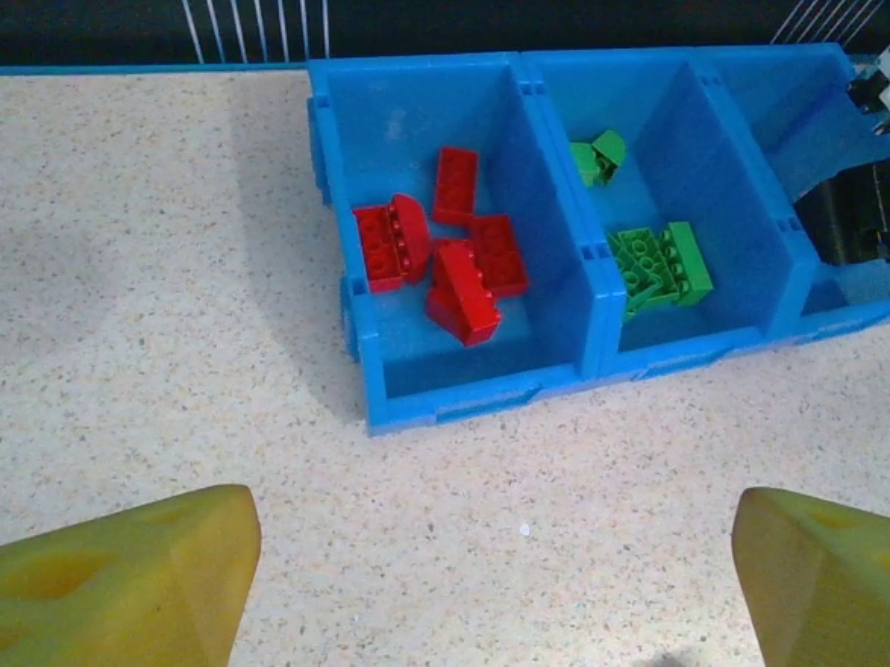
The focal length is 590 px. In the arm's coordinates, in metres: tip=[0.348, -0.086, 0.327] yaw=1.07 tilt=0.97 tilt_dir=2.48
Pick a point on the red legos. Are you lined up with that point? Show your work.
Red legos: at (463, 291)
Spot straight below the gripper: (380, 585)
Offset right in the image ≈ 0.035 m
Offset up in the image ≈ 0.176 m
Image right, in the arm's axes = (cos(yaw), sin(yaw)) = (cos(1.07), sin(1.07)) = (0.480, 0.877)
Image up, in the arm's axes = (-sin(yaw), cos(yaw)) = (-0.877, 0.480)
Move = offset right · image right + offset up · image up = 0.035 · (0.480, 0.877) + 0.176 · (-0.877, 0.480) = (-0.138, 0.115) m
New position = tip + move = (0.348, -0.086) + (-0.138, 0.115) = (0.210, 0.029) m
Length of the move = √((-0.138)² + 0.115²) = 0.180 m
Lined up (within 0.02 m)? 0.180 ≥ 0.02, so no
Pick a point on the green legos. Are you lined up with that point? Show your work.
Green legos: at (654, 259)
Spot straight below the gripper: (380, 585)
Offset right in the image ≈ 0.202 m
Offset up in the image ≈ 0.248 m
Image right, in the arm's axes = (cos(yaw), sin(yaw)) = (cos(1.07), sin(1.07)) = (0.480, 0.877)
Image up, in the arm's axes = (-sin(yaw), cos(yaw)) = (-0.877, 0.480)
Move = offset right · image right + offset up · image up = 0.202 · (0.480, 0.877) + 0.248 · (-0.877, 0.480) = (-0.121, 0.296) m
New position = tip + move = (0.348, -0.086) + (-0.121, 0.296) = (0.227, 0.210) m
Length of the move = √((-0.121)² + 0.296²) = 0.320 m
Lined up (within 0.02 m)? 0.320 ≥ 0.02, so no
